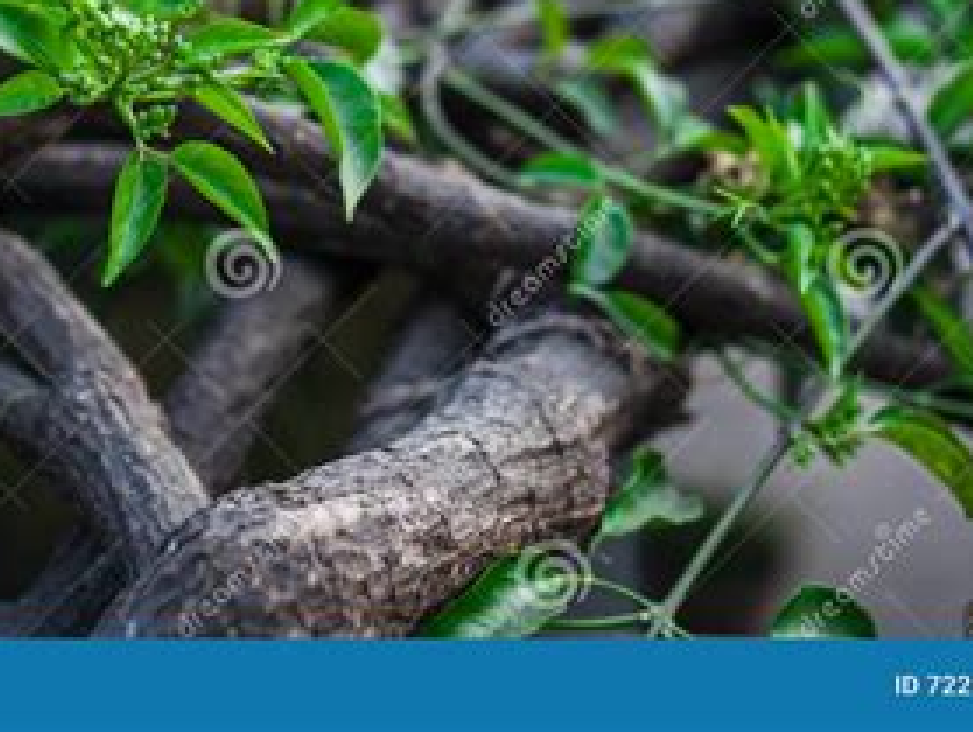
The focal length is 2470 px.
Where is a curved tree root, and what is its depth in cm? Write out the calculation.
Position in the image: (407, 499)
Edges: (106, 632), (659, 373)
Apparent size = sqrt((659 - 106)^2 + (632 - 373)^2) = 611 px
Physical size ≈ 19.6 cm
Depth = focal length * physical size / apparent size = 2470 * 19.6 / 611 = 79.2 cm
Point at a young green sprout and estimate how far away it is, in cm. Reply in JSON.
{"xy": [173, 64], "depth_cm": 82.6}
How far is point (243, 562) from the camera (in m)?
0.74
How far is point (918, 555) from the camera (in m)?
0.97
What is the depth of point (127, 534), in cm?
80.1
